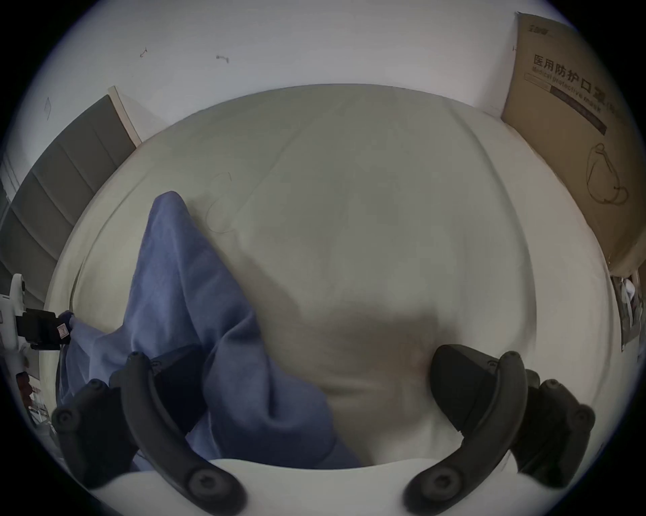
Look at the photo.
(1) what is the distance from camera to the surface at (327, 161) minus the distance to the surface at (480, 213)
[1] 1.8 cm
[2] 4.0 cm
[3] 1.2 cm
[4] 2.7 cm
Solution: [2] 4.0 cm
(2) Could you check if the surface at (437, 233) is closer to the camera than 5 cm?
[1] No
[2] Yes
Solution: [1] No
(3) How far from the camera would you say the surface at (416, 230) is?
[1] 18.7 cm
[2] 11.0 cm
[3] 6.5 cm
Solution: [2] 11.0 cm
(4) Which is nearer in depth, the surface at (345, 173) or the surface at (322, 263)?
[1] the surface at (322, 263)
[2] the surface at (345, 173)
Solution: [1] the surface at (322, 263)
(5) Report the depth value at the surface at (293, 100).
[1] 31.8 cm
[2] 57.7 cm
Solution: [1] 31.8 cm
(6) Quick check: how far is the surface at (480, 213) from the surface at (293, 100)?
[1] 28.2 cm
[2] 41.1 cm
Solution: [2] 41.1 cm
